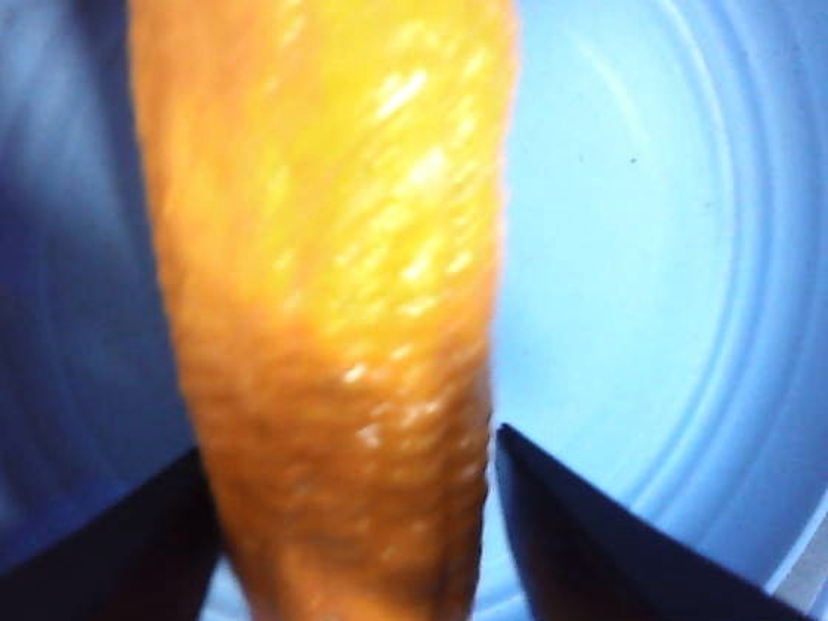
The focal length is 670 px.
Prompt: If the end effector travels 3 cm straight along where it's pointed, does it stop short of the light-blue plate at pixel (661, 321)?
Response: yes

Prompt: The light-blue plate sits on which side of the fingers, left or right?
Response: right

